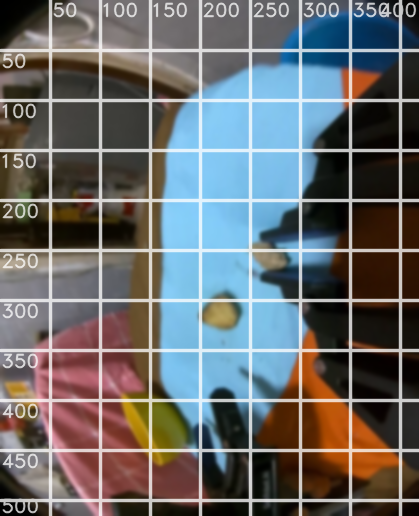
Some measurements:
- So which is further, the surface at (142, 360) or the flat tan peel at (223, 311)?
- The surface at (142, 360).
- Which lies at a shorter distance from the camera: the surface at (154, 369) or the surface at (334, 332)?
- The surface at (334, 332).
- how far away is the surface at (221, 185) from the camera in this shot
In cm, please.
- About 13.4 centimetres.
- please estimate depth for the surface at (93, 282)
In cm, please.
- About 55.3 centimetres.
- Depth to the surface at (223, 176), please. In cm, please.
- About 13.0 centimetres.
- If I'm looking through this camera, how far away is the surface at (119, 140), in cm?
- About 76.0 centimetres.
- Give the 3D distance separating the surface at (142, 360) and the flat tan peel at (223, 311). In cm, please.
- About 22.1 centimetres.
